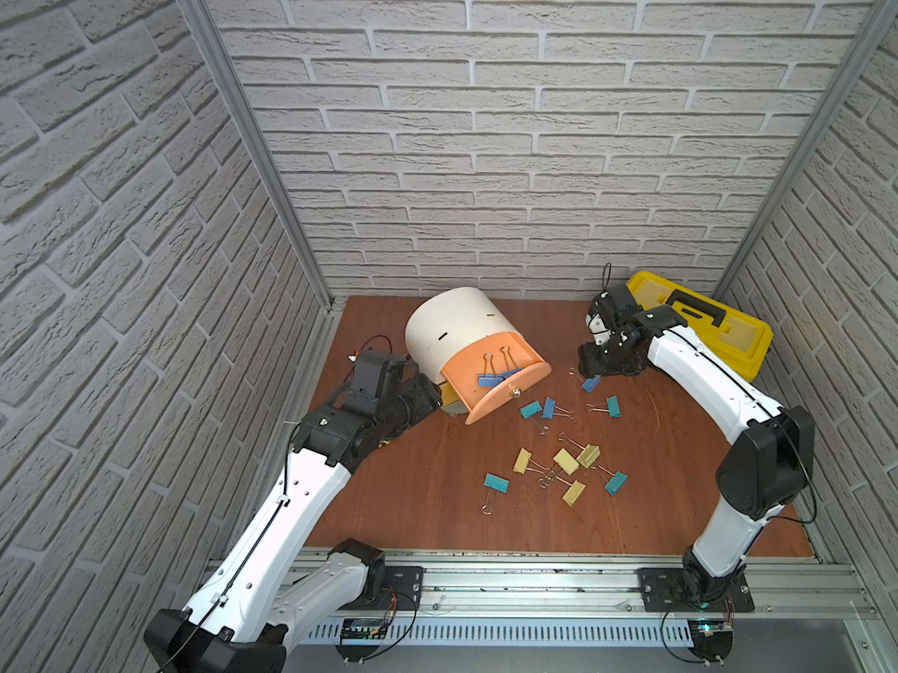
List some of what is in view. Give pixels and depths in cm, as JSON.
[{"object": "white round drawer cabinet", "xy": [451, 319], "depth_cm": 90.3}, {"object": "orange top drawer", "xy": [463, 374], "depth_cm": 84.3}, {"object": "aluminium base rail", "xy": [534, 585], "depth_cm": 77.3}]
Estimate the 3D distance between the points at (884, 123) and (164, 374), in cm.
130.3
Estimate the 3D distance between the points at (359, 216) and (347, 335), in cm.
33.1
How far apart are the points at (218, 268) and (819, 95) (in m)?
1.245
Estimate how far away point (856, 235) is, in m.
0.769
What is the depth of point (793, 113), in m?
0.852
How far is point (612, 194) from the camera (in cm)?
100.3
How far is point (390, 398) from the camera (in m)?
0.566
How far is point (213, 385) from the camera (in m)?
0.775
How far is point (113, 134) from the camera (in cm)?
56.2
